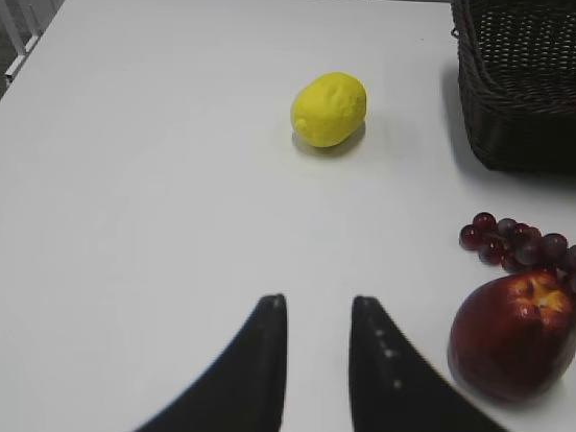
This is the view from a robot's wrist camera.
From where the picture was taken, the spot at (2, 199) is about 430 mm away.
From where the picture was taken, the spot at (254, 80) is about 525 mm away.
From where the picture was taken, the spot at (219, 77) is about 527 mm away.
